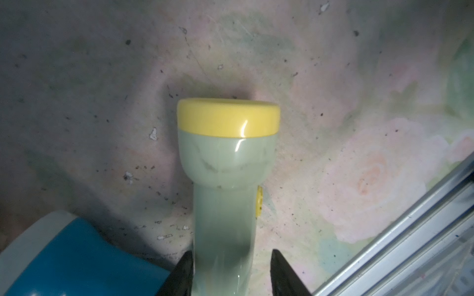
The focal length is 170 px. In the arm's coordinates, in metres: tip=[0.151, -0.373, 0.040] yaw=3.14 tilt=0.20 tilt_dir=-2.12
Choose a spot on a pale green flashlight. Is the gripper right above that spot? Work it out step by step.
Pale green flashlight: at (226, 158)
Where the gripper would land: (228, 221)
Offset right in the picture ≈ -0.004 m
Offset up in the picture ≈ 0.058 m
Picture right, in the arm's axes = (cos(yaw), sin(yaw)) = (cos(3.14), sin(3.14)) = (-1.000, 0.002)
Picture up, in the arm's axes = (-sin(yaw), cos(yaw)) = (-0.002, -1.000)
Move = offset right × picture right + offset up × picture up = -0.004 × (-1.000, 0.002) + 0.058 × (-0.002, -1.000) = (0.004, -0.058) m
New position = tip + move = (0.151, -0.373) + (0.004, -0.058) = (0.155, -0.431) m
Length of the move = √(0.004² + (-0.058)²) = 0.058 m
Lined up (within 0.02 m)? 0.058 ≥ 0.02, so no
